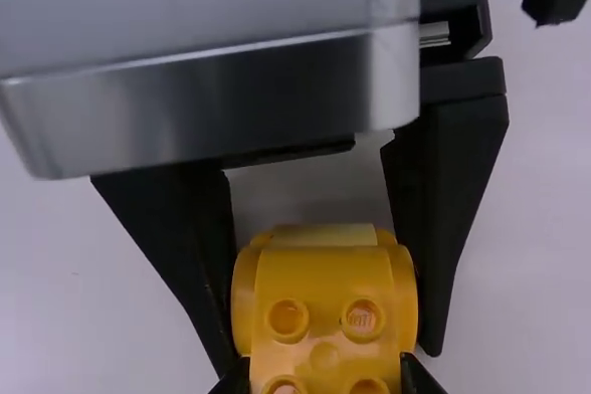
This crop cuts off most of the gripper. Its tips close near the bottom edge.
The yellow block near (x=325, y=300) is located 22 mm from the end effector's fingertips.
